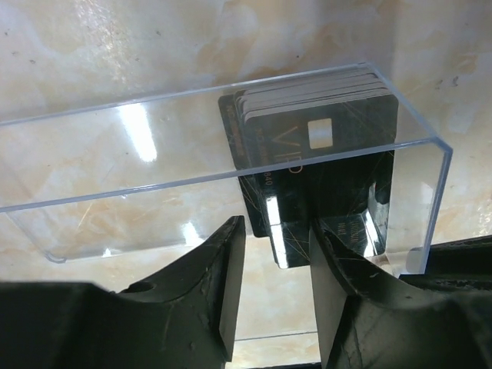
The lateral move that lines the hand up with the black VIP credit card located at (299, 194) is 1.0 cm to the right.
